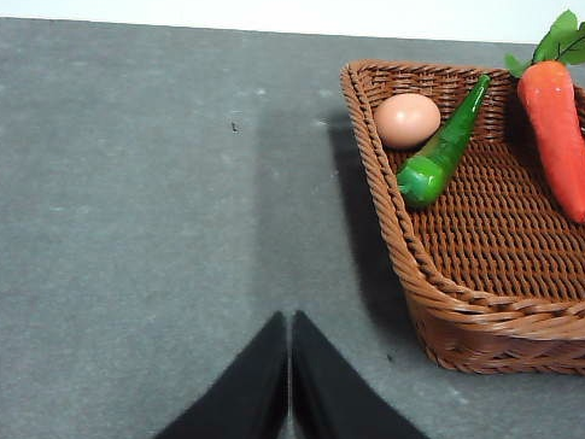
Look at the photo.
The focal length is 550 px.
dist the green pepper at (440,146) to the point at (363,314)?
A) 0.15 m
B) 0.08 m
A) 0.15 m
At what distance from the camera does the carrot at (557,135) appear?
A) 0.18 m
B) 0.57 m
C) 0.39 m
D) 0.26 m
C) 0.39 m
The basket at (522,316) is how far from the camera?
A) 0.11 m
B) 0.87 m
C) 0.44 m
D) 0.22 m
D) 0.22 m
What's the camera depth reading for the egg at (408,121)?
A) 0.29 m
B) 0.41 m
B) 0.41 m
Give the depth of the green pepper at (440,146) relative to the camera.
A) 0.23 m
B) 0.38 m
B) 0.38 m
